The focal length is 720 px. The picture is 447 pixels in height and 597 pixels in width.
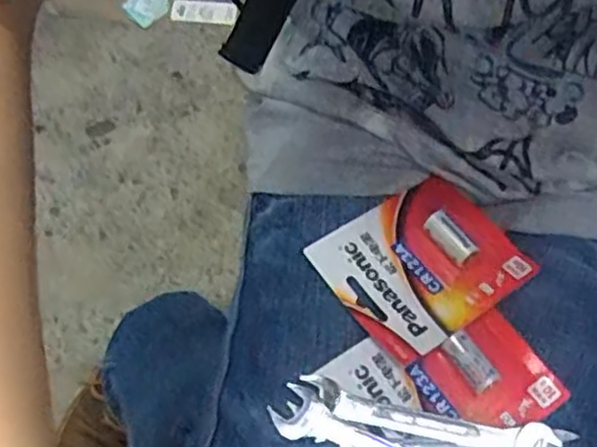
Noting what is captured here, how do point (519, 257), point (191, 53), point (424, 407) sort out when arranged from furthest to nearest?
point (191, 53), point (519, 257), point (424, 407)

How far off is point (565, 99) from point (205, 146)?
0.62 meters

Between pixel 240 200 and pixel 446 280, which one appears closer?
pixel 446 280

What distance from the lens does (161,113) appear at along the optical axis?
0.99 meters

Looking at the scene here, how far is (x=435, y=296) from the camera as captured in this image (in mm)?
413

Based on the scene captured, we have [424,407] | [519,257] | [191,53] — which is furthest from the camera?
[191,53]

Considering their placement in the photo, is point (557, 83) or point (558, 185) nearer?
point (557, 83)

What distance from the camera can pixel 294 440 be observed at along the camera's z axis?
0.38 meters

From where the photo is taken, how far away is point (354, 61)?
0.48 metres

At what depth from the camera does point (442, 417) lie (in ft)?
1.26

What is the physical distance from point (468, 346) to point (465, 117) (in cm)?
13.9

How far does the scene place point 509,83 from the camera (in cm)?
40.3

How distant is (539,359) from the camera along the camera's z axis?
39.8 cm

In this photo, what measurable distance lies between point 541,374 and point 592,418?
0.120 feet

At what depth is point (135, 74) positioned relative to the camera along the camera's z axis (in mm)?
1025

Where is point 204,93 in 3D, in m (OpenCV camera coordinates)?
(-0.127, -0.178, 1.006)

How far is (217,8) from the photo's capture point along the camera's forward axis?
107.9cm

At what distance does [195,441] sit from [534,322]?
0.690ft

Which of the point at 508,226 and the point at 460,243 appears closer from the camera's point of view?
the point at 460,243

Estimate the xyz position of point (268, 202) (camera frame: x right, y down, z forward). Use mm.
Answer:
(-19, -13, 468)

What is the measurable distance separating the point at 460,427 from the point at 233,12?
84.3 centimetres

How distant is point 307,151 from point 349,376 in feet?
0.49

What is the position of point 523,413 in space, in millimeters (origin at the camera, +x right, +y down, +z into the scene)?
(123, 103, 384)
